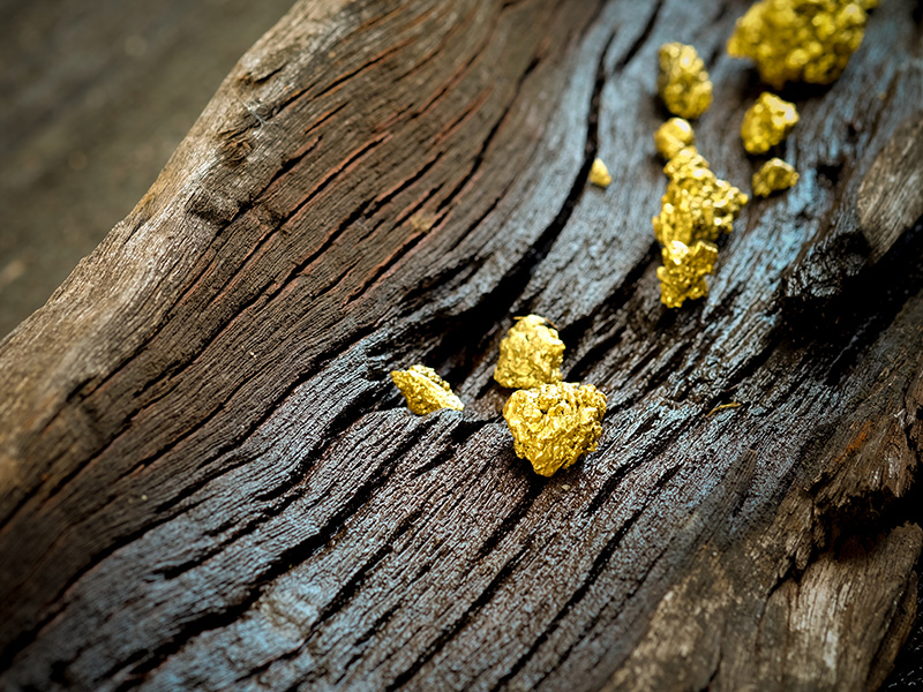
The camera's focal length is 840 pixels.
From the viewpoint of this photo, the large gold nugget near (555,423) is 9.9 cm away.
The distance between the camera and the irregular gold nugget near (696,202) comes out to 11.9 cm.
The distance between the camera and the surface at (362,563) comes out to 9.4 cm.
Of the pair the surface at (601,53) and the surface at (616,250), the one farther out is the surface at (601,53).
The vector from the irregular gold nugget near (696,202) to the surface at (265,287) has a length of 6.1 cm.
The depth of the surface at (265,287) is 10.7 cm.
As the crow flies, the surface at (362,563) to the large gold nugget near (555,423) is 2.7 cm.
